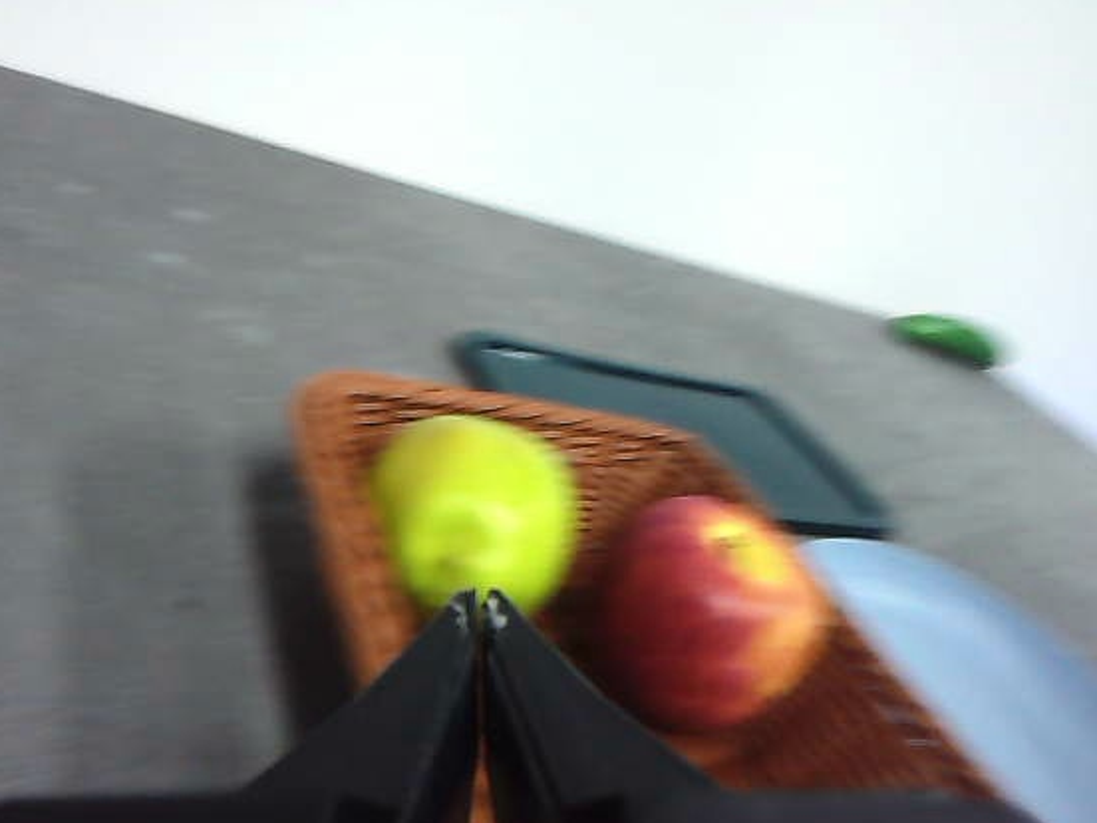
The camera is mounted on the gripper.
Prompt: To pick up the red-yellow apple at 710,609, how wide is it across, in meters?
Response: 0.07 m wide.

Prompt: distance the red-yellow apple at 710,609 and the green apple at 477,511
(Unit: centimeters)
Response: Roughly 8 cm in a straight line.

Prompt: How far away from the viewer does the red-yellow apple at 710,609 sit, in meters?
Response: It's 0.28 m away.

